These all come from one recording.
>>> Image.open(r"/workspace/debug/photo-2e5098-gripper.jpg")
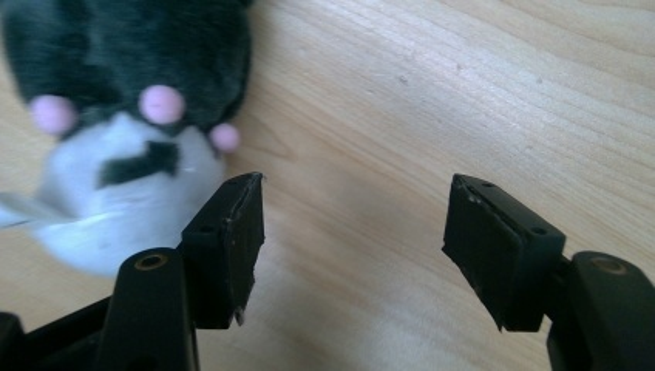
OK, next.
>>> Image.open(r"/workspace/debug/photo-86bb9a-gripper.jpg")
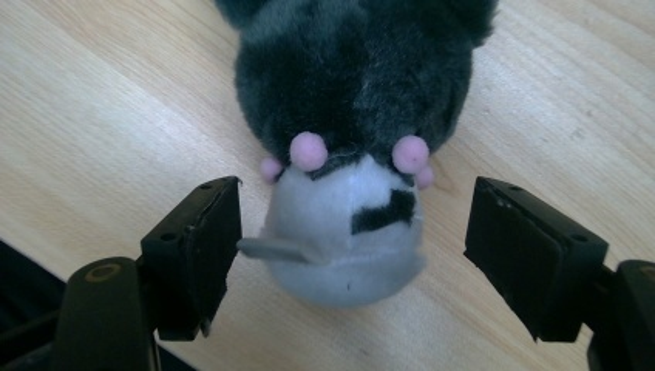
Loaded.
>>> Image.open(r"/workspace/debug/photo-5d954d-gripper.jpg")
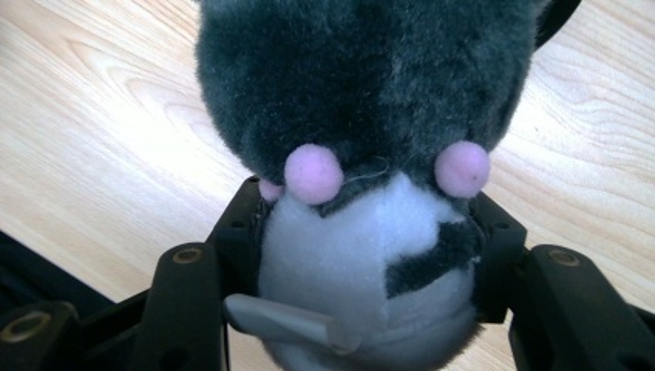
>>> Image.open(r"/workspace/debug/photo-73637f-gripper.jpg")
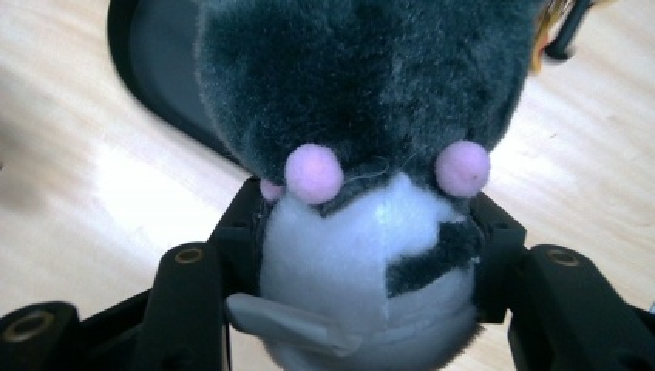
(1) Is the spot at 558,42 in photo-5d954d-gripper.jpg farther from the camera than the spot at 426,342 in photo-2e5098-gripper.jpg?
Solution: yes
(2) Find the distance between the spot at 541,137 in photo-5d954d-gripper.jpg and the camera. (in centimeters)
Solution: 21.3 cm
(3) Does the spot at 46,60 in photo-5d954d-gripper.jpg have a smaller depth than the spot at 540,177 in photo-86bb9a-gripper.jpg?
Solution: no
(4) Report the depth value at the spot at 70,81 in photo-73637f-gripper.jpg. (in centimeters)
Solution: 28.7 cm
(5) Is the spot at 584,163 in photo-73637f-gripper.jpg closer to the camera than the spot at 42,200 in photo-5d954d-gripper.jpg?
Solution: no
